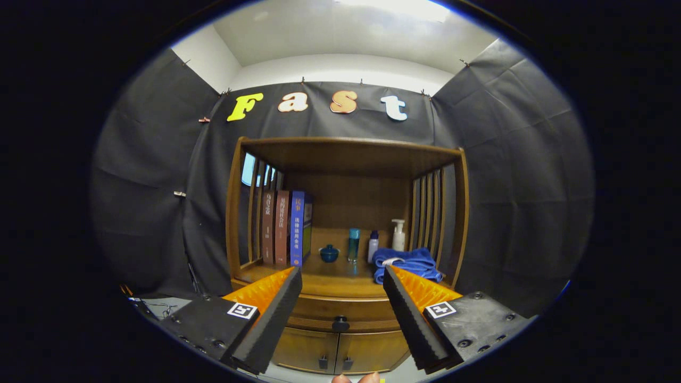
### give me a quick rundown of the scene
A wooden cabinet with an open shelf stands in front of black curtains with colourful letters on them. The shelf holds some thick books, a small dark pot, a few bottles and a blue towel. Two gripper jaws with orange inner parts and square markers reach in from the bottom.

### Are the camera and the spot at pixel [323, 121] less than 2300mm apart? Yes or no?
yes

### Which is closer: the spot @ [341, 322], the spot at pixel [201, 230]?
the spot @ [341, 322]

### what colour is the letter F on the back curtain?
Yellow

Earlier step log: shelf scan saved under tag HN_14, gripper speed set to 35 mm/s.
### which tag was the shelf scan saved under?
HN_14

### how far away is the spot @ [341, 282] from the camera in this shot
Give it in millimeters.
around 403mm

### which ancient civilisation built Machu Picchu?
The Inca

